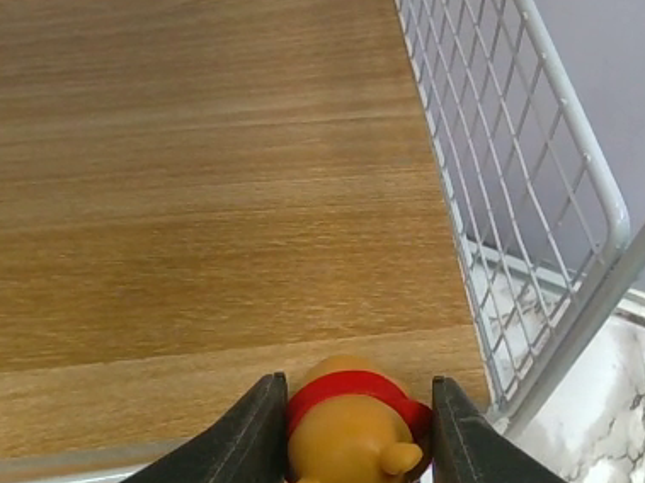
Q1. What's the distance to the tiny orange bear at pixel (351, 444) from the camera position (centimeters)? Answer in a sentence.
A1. The range from the camera to the tiny orange bear at pixel (351, 444) is 10.8 cm.

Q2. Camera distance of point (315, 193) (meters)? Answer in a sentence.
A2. Seen from the camera, point (315, 193) lies at a depth of 0.196 m.

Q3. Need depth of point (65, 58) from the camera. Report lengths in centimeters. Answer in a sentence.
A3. The depth of point (65, 58) is 23.0 cm.

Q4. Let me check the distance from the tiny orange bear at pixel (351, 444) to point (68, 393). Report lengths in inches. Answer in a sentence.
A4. The distance separating the tiny orange bear at pixel (351, 444) and point (68, 393) is roughly 3.3 in.

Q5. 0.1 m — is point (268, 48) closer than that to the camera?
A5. No.

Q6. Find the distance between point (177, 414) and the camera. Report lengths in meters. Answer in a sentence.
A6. Point (177, 414) lies at roughly 0.158 m from the camera.

